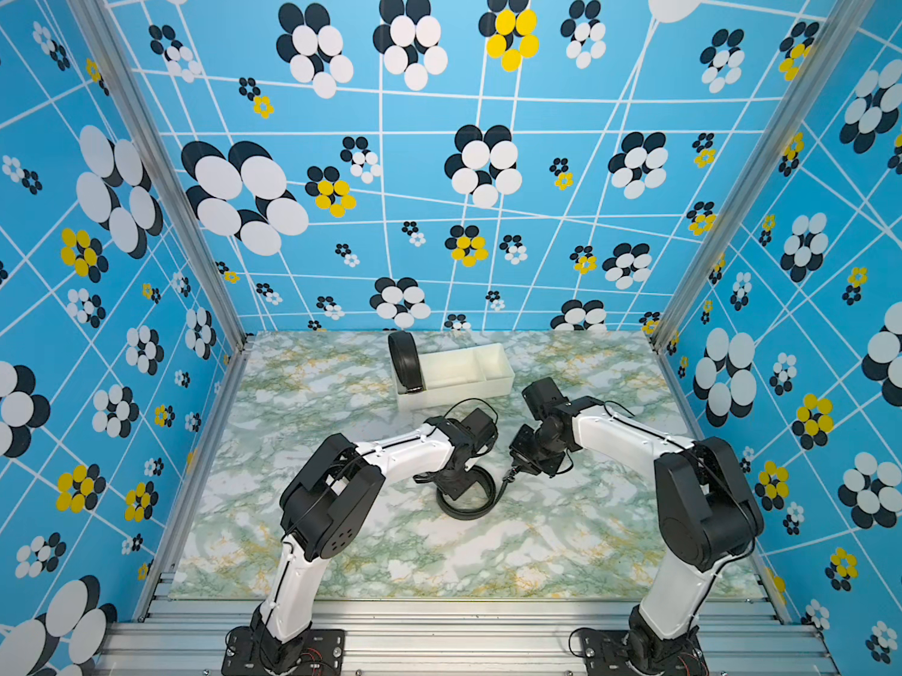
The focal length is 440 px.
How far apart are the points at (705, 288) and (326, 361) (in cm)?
97.2
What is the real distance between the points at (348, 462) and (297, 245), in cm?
67.2
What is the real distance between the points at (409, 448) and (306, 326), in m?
0.737
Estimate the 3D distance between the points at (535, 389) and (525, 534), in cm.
30.5
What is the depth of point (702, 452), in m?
0.534
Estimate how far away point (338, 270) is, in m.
1.095
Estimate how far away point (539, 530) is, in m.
0.896
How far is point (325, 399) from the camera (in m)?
1.105
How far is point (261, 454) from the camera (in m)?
1.011
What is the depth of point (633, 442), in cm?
57.9
